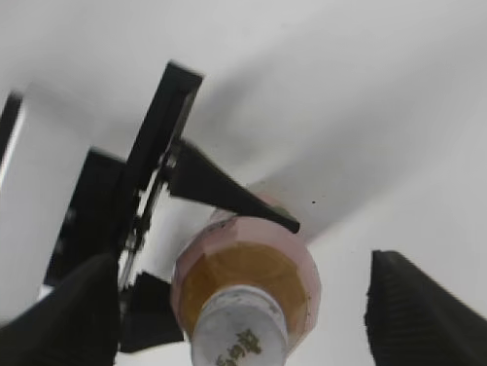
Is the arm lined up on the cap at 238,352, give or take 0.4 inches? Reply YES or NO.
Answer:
NO
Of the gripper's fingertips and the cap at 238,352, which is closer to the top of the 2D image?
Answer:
the gripper's fingertips
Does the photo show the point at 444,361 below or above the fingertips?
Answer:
below
